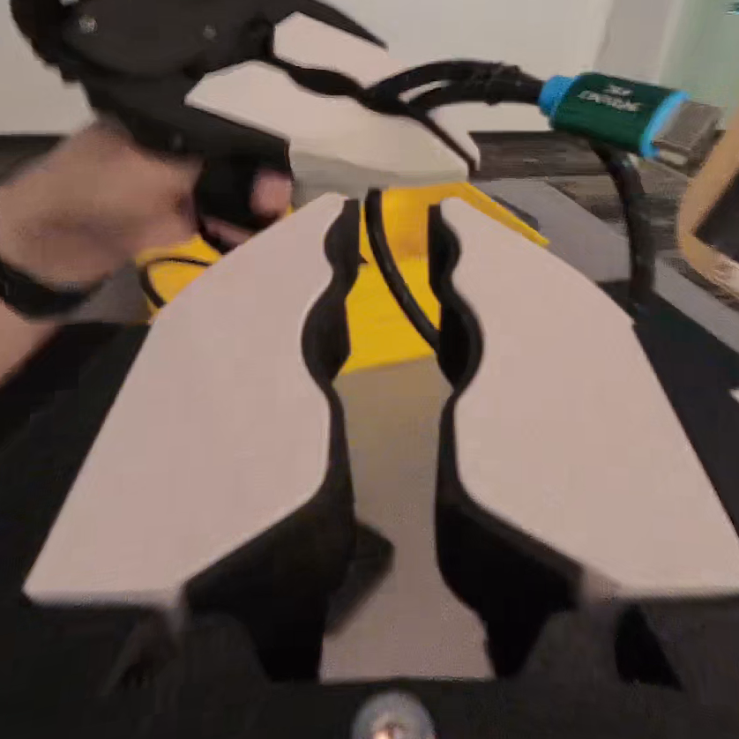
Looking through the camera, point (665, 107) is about 14.9 centimeters away.
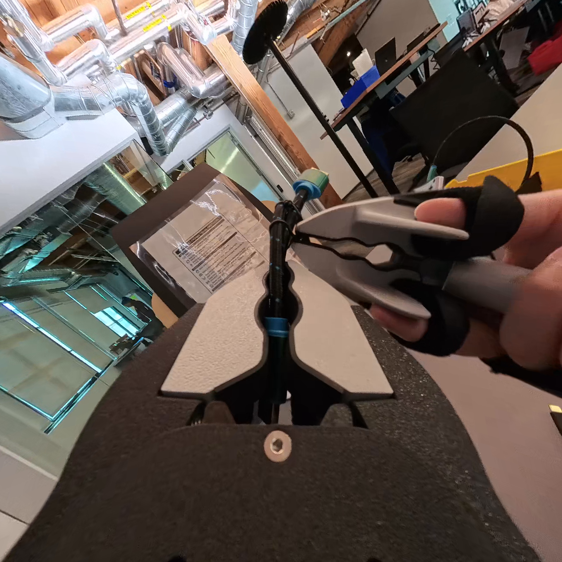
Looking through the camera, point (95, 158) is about 226.6 centimeters away.
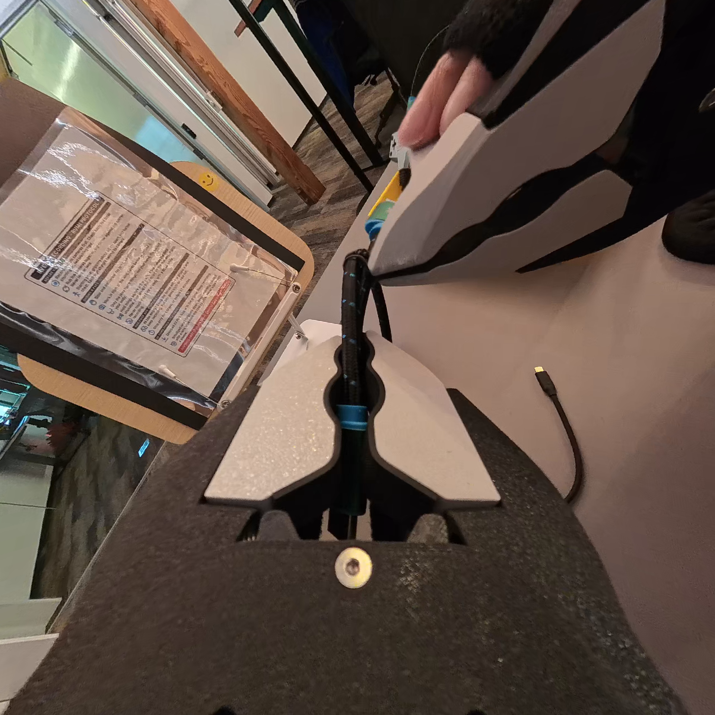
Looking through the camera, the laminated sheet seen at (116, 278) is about 36.6 centimeters away.
